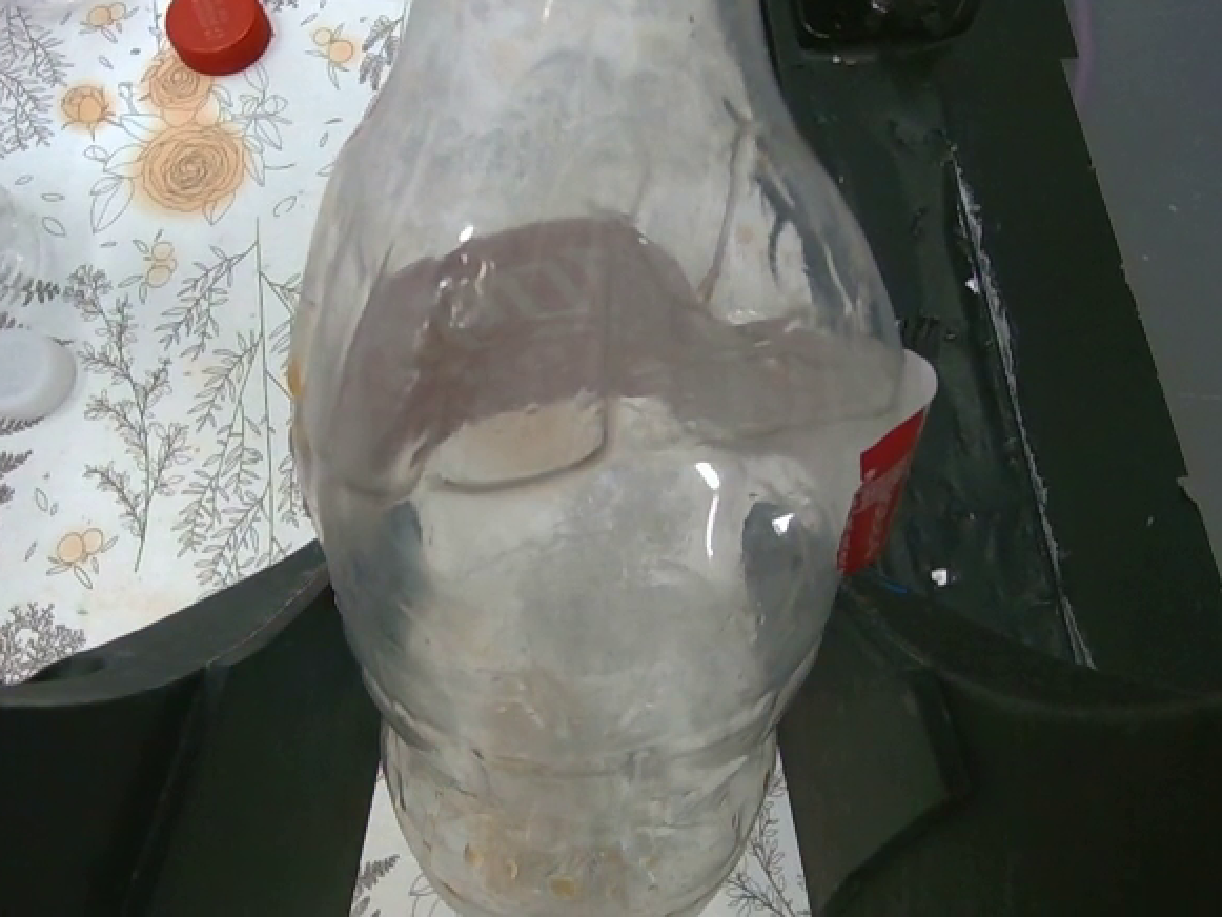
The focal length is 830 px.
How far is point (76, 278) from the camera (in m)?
0.314
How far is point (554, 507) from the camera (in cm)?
7.7
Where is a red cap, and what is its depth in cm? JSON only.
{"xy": [217, 24], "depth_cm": 33.3}
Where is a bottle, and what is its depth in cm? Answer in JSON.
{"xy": [512, 554], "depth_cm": 7.9}
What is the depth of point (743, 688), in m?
0.087
